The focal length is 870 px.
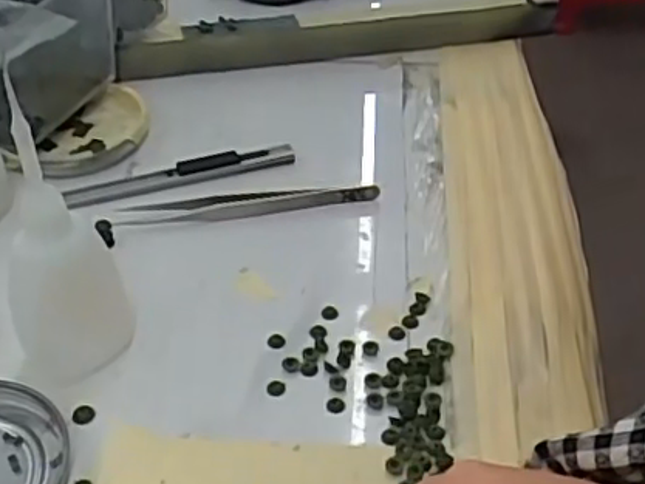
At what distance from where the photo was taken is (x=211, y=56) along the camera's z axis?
53.0 centimetres

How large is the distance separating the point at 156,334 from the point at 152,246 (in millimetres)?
60

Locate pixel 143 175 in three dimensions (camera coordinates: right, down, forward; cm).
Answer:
(-9.2, -3.4, 45.0)

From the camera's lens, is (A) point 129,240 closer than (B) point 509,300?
No

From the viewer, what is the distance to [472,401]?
344 millimetres

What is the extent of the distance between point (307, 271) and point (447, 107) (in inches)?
6.06

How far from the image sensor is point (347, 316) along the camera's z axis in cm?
38.2

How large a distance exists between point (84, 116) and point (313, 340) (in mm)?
219

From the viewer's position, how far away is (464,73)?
54.1 cm

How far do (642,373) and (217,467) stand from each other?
1.430 meters

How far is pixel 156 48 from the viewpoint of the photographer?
1.714 feet

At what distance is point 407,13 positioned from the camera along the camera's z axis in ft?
1.796

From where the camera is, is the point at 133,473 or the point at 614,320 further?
the point at 614,320

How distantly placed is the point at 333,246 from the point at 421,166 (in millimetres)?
76

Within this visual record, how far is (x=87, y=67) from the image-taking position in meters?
0.506

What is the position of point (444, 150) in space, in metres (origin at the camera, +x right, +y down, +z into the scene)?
(0.066, -0.049, 0.468)

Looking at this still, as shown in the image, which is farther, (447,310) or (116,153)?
(116,153)

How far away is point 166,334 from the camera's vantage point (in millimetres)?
367

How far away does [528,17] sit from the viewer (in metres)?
0.559

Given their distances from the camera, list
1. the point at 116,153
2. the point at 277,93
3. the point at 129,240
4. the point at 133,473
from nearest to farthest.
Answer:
the point at 133,473, the point at 129,240, the point at 116,153, the point at 277,93

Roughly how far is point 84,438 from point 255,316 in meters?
0.089

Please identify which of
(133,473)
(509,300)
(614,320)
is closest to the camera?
(133,473)

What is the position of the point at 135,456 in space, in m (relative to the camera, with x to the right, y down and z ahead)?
(-0.069, 0.080, 0.324)
